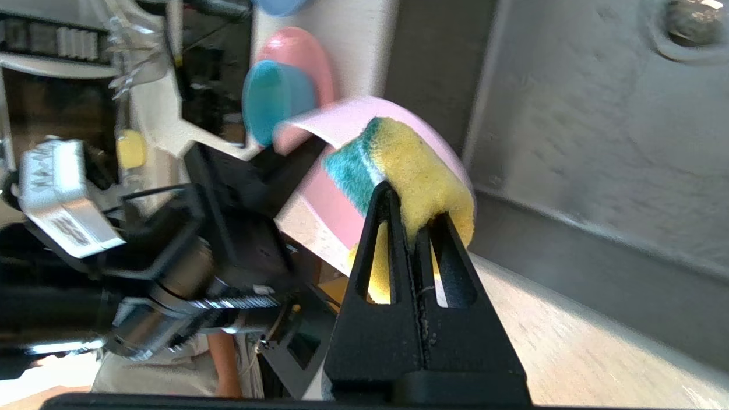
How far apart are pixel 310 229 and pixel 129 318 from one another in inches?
12.21

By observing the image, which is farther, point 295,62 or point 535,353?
point 295,62

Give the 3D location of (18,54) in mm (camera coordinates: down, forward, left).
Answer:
(-376, 947, 864)

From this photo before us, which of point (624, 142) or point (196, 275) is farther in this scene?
point (624, 142)

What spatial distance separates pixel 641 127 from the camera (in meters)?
0.424

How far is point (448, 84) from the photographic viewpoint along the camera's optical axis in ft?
1.754

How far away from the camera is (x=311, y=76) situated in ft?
1.593

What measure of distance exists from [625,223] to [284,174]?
415mm

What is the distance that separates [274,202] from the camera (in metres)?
0.256

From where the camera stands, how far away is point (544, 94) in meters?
0.500

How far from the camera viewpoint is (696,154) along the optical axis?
0.392 metres

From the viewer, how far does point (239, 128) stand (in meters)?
0.680

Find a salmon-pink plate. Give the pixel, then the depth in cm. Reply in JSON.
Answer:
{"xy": [309, 55], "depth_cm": 48.1}

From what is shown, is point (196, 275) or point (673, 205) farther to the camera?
point (673, 205)

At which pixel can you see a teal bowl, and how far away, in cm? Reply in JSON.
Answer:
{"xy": [275, 102], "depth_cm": 50.8}

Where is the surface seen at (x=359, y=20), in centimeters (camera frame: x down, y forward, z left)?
(-21.4, 43.6, 0.6)

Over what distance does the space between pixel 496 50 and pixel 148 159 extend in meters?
1.024

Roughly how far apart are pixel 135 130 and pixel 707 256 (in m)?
1.270

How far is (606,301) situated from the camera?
0.309 m
